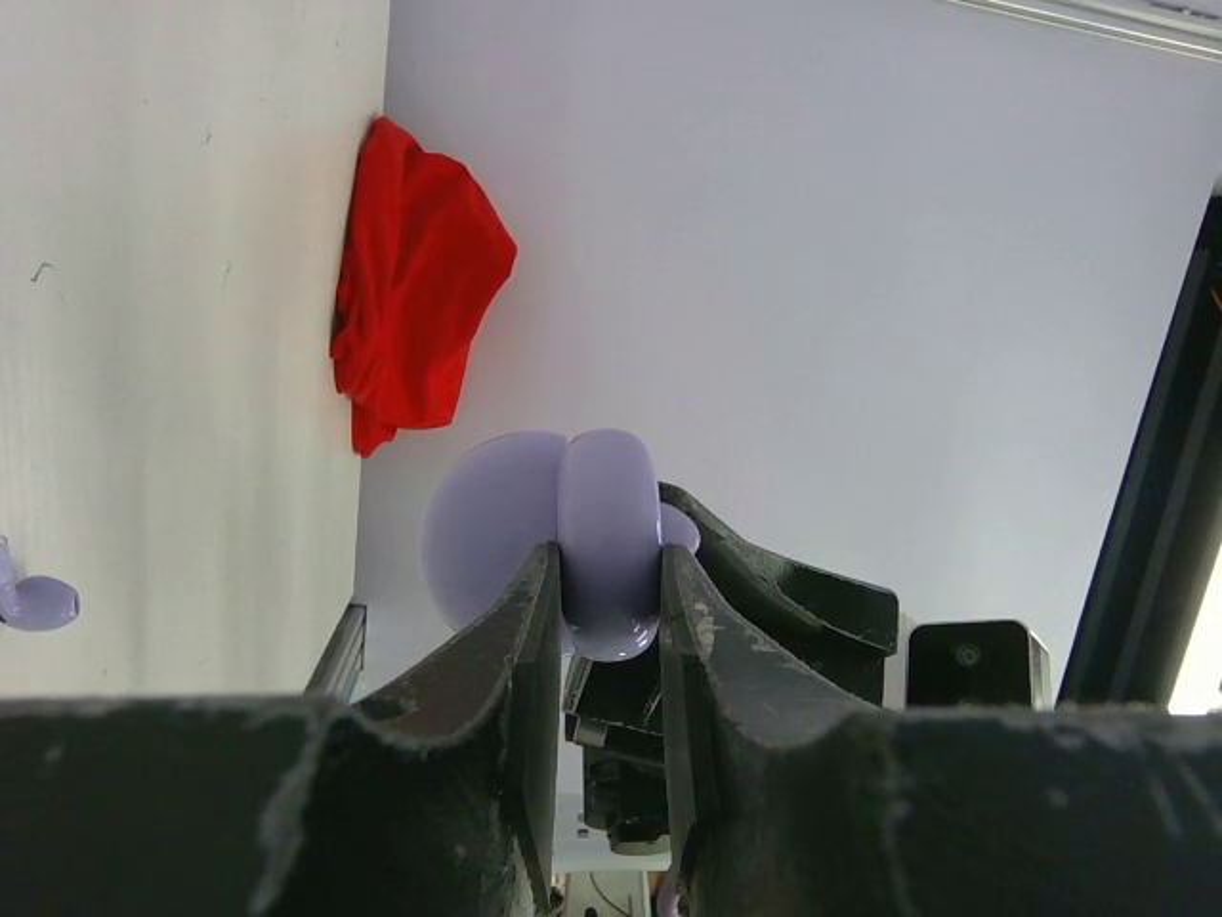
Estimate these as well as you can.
If I'm looking through this camera, how far away is the purple disc near <608, 486>? Round it. Answer in a sentence.

The purple disc near <608, 486> lies at roughly 14 cm from the camera.

If I'm looking through this camera, how far away is the purple earbud near <35, 602>? Round it. Answer in a sentence.

The purple earbud near <35, 602> lies at roughly 20 cm from the camera.

Set the gripper width for the purple disc near <608, 486>: how wide is it? Round it. Answer in a sentence.

The breadth of the purple disc near <608, 486> is about 2 cm.

In the real world, how long is the purple disc near <608, 486>? Round it. Answer in a sentence.

The actual length of the purple disc near <608, 486> is close to 4 cm.

